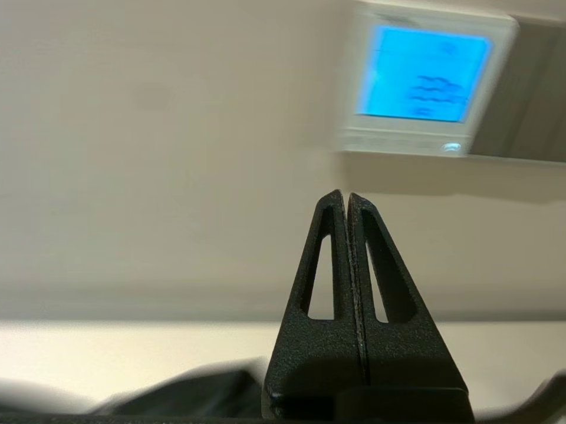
### What depth does the camera see the panel at pixel <425, 82> at, in m? Just the number.
0.219

### Find the depth of the spot at <197, 233>. In m, please. Just the number.
0.305

### Estimate the distance between the camera and the spot at <527, 194>. In m, please. Just the number.
0.288

### i need the depth for the spot at <433, 291>
In m, please. Just the number.
0.357

### I wonder if the spot at <105, 272> is further away from the camera than the spot at <346, 68>. Reply YES or NO.
YES

